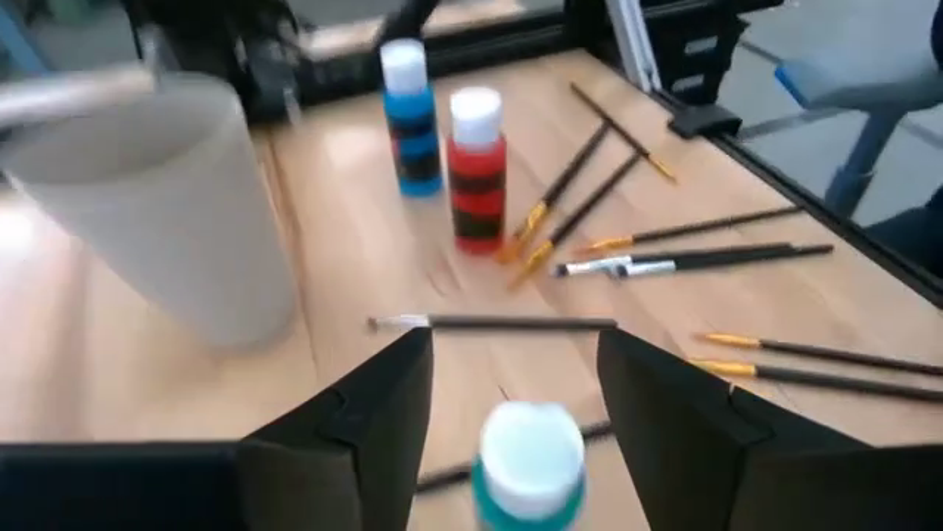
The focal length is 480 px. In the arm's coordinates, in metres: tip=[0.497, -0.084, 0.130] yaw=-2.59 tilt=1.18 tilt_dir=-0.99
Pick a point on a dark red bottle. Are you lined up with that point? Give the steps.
Dark red bottle: at (475, 164)
Spot straight below the gripper: (520, 415)
Error right in the picture ~ -0.014 m
Error up in the picture ~ 0.160 m
Picture right, in the arm's axes = (cos(yaw), sin(yaw)) = (cos(-2.59), sin(-2.59)) = (-0.852, -0.524)
Picture up, in the arm's axes = (-sin(yaw), cos(yaw)) = (0.524, -0.852)
Move = error right * picture right + error up * picture up = -0.014 * (-0.852, -0.524) + 0.160 * (0.524, -0.852) = (0.096, -0.129) m
Target = tip + move = (0.497, -0.084) + (0.096, -0.129) = (0.593, -0.213) m
Length of the move = sqrt(0.096**2 + (-0.129)**2) = 0.161 m
Lined up (within 0.02 m)? 0.161 >= 0.02, so no
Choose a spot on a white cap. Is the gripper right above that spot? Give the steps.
White cap: at (529, 460)
Spot straight below the gripper: (520, 415)
Error right in the picture ~ 0.002 m
Error up in the picture ~ -0.013 m
Picture right, in the arm's axes = (cos(yaw), sin(yaw)) = (cos(-2.59), sin(-2.59)) = (-0.852, -0.524)
Picture up, in the arm's axes = (-sin(yaw), cos(yaw)) = (0.524, -0.852)
Move = error right * picture right + error up * picture up = 0.002 * (-0.852, -0.524) + (-0.013) * (0.524, -0.852) = (-0.009, 0.010) m
Target = tip + move = (0.497, -0.084) + (-0.009, 0.010) = (0.488, -0.074) m
Length of the move = sqrt((-0.009)**2 + 0.010**2) = 0.013 m
Lined up (within 0.02 m)? 0.013 < 0.02, so yes
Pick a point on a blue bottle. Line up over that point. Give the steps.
Blue bottle: at (410, 118)
Spot straight below the gripper: (520, 415)
Error right in the picture ~ -0.056 m
Error up in the picture ~ 0.221 m
Picture right, in the arm's axes = (cos(yaw), sin(yaw)) = (cos(-2.59), sin(-2.59)) = (-0.852, -0.524)
Picture up, in the arm's axes = (-sin(yaw), cos(yaw)) = (0.524, -0.852)
Move = error right * picture right + error up * picture up = -0.056 * (-0.852, -0.524) + 0.221 * (0.524, -0.852) = (0.164, -0.159) m
Target = tip + move = (0.497, -0.084) + (0.164, -0.159) = (0.661, -0.243) m
Length of the move = sqrt(0.164**2 + (-0.159)**2) = 0.228 m
Already lined up (within 0.02 m)? 0.228 >= 0.02, so no
